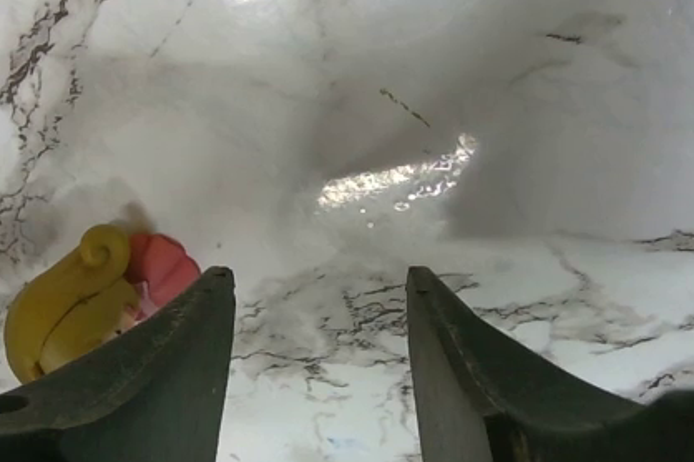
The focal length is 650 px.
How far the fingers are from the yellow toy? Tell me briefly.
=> 75 mm away.
